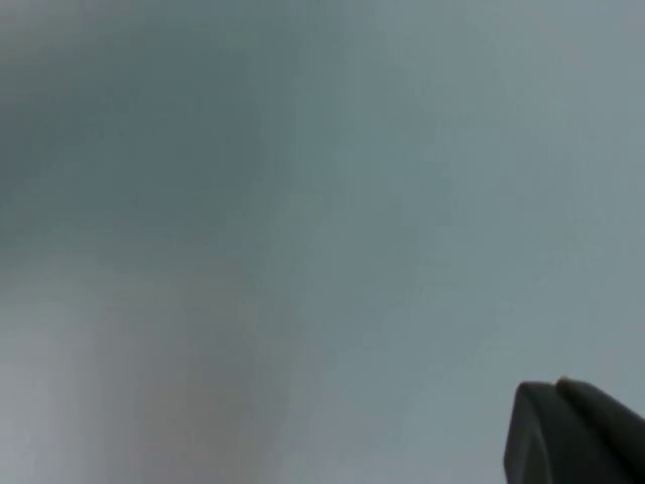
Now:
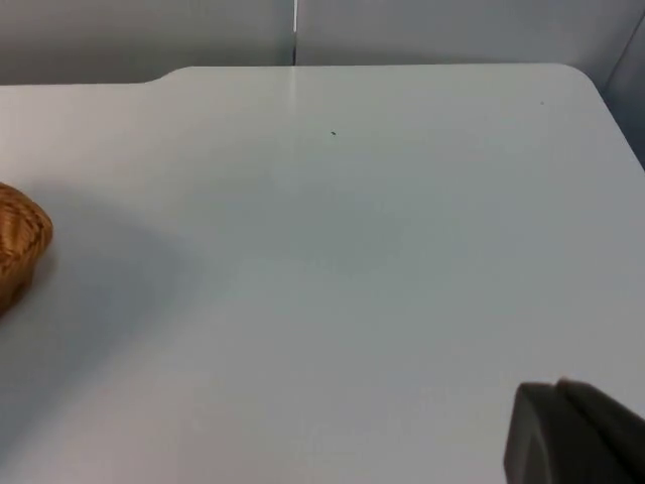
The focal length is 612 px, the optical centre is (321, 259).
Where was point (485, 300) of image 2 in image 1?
[638, 215]
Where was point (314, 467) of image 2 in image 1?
[383, 415]
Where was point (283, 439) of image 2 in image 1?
[348, 373]
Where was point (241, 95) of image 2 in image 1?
out of view
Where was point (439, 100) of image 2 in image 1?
out of view
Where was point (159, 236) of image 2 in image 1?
[205, 54]
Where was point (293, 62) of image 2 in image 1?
out of view
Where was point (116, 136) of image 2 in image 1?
out of view
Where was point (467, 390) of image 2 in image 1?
[590, 339]
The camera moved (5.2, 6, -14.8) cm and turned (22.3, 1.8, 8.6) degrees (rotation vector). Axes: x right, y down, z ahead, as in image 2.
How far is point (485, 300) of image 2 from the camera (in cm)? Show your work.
Same point in image 1: (638, 215)
Lens distortion: small
Without the rotation = (638, 215) rotated by (-22.3, -1.8, -8.6) degrees = (632, 410)
Disparity in x = 632 - 485 = 147 px
Pixels from centre = 632 - 321 = 311 px
Depth = (focal length · move right - pixels from centre · move ahead) / disparity = (612 · 5.2 - 311 · (-14.8)) / 147 = (3182.4 - (-4602.8)) / 147 = 7785.2 / 147 = 53.0 cm
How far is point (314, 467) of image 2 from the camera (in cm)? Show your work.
Same point in image 1: (383, 415)
Lens distortion: small
Without the rotation = (383, 415) rotated by (-22.3, -1.8, -8.6) degrees = (421, 698)
Disparity in y = 698 - 467 = 231 px
Pixels from centre = 698 - 259 = 439 px
Depth = (focal length · move down - pixels from centre · move ahead) / disparity = (612 · 6 - 439 · (-14.8)) / 231 = (3672 - (-6497.2)) / 231 = 10169.2 / 231 = 44.0 cm
